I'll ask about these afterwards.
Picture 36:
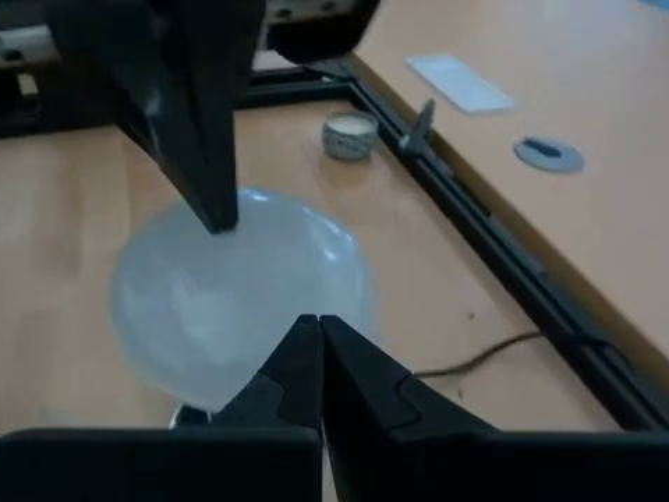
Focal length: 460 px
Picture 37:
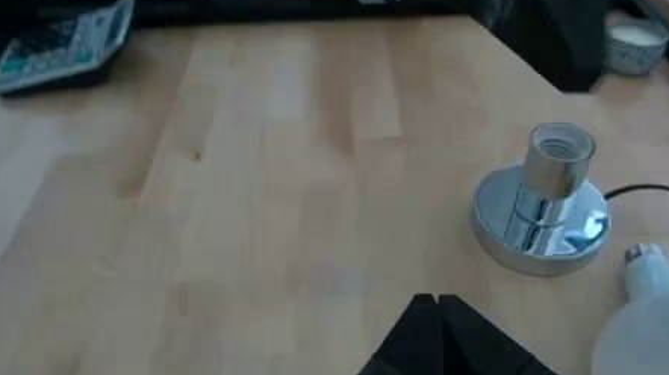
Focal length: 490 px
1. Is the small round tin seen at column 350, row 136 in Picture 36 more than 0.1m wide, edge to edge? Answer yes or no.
no
